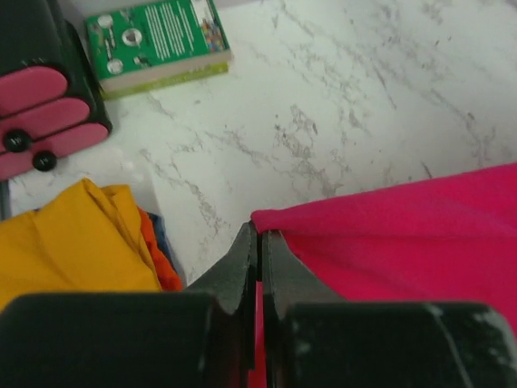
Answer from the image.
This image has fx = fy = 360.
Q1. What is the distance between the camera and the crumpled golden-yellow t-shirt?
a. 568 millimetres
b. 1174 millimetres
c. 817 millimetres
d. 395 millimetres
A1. d

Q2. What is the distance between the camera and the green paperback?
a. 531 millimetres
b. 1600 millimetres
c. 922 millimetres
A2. a

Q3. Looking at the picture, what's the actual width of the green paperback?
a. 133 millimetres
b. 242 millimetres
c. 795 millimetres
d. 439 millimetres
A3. a

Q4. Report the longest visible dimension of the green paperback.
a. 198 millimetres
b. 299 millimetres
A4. a

